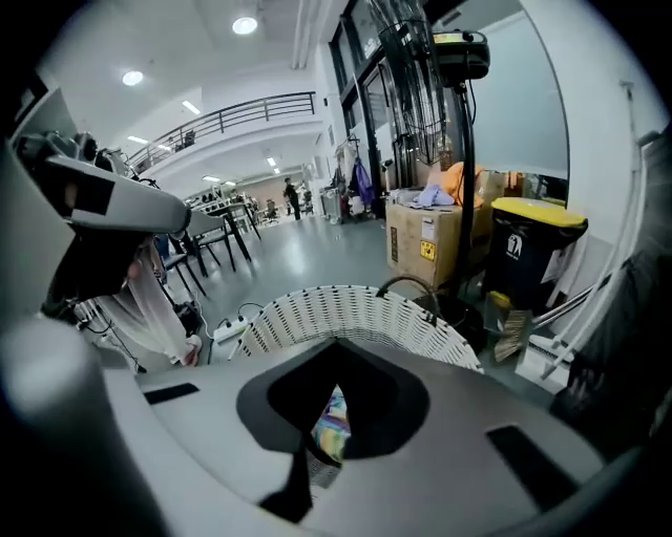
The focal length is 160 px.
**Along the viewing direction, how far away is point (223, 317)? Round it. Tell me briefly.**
The distance between the lens and point (223, 317) is 95 cm.

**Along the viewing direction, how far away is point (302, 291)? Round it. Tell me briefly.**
The distance between the lens and point (302, 291) is 38 cm.

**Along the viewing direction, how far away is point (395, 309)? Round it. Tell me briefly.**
The distance between the lens and point (395, 309) is 31 cm.

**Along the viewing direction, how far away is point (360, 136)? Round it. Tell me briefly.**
The distance between the lens and point (360, 136) is 248 cm.

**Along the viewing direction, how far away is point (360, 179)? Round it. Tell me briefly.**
The distance between the lens and point (360, 179) is 243 cm.

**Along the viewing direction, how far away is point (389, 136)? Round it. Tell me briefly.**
The distance between the lens and point (389, 136) is 185 cm.

